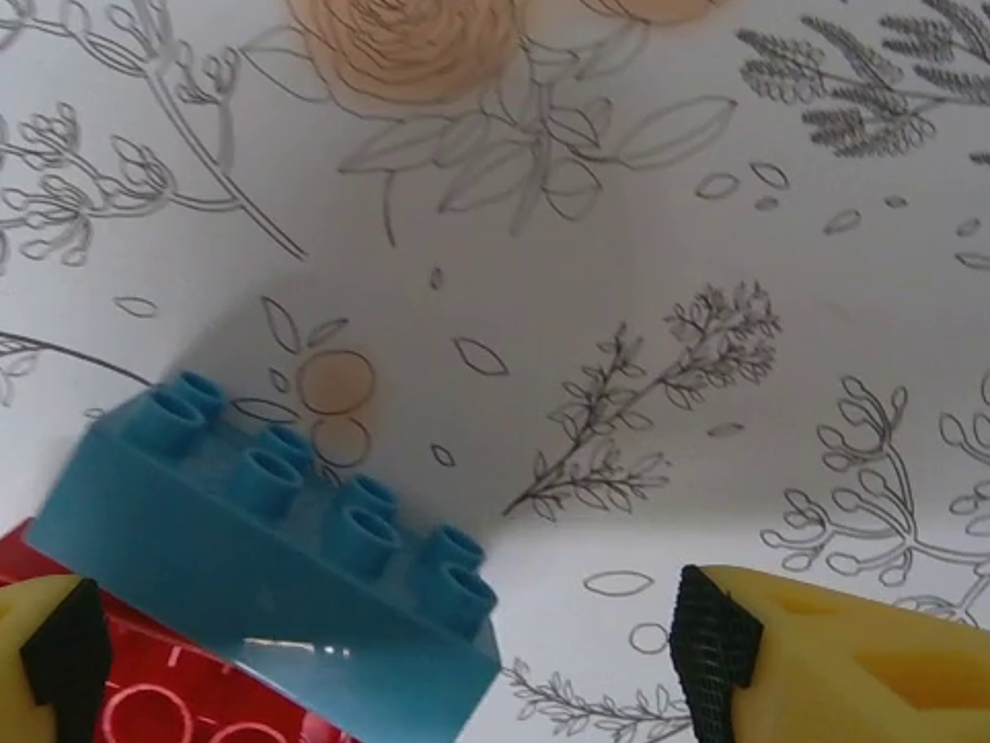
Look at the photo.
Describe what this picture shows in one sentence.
A blue toy brick with studs lies by a red item on a white surface printed with plant drawings and orange flowers, with yellow and black gripper fingers at the lower edges.
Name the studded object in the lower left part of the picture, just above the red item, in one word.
Brick
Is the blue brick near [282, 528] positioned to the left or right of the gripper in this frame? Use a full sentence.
Relative to the end effector, the blue brick near [282, 528] falls on the left.
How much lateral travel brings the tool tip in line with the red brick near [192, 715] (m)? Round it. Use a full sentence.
For the fingers to line up with the red brick near [192, 715], the hand should shift 0.03 meters to the left.
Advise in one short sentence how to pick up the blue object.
Grip it firmly across its two long, flat sides and lift it straight up.
